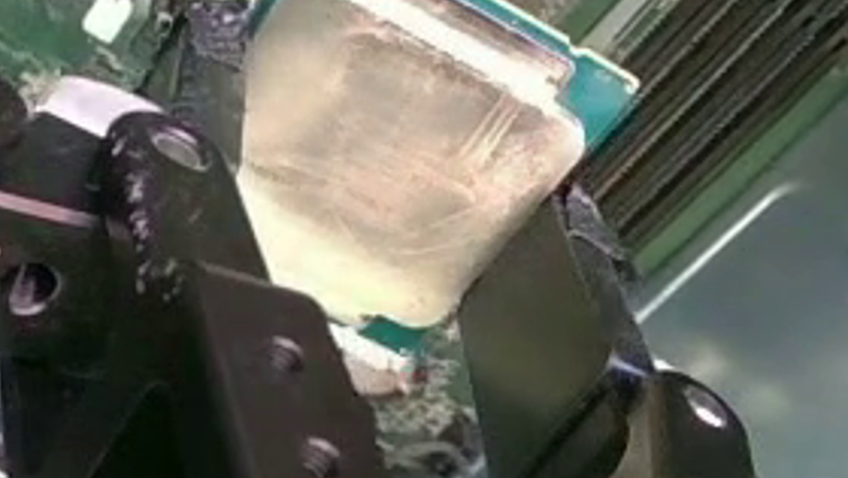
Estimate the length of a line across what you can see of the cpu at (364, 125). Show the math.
Actual span ≈ 4.0 cm
Opposite edges: (244, 54), (520, 217)
Apparent span = √((520 - 244)² + (217 - 54)²) = 321 px
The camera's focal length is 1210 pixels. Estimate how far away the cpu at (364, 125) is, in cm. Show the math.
Depth = focal length · actual span / apparent span = 1210 · 4.0 / 321 = 15.1 cm
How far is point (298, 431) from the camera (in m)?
0.080
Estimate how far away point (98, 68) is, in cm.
27.0
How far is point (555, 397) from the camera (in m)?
0.130
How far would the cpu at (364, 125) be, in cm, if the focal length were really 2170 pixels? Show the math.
Depth = focal length · actual span / apparent span = 2170 · 4.0 / 321 = 27.0 cm
